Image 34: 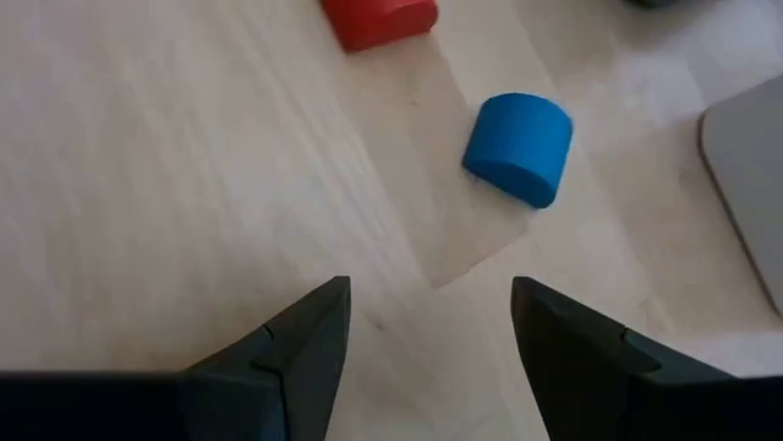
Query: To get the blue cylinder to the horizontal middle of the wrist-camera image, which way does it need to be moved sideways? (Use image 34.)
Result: Left
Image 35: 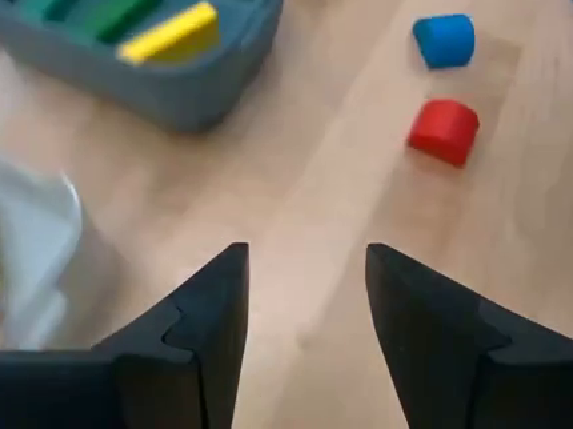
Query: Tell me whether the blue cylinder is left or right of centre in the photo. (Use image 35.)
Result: Right
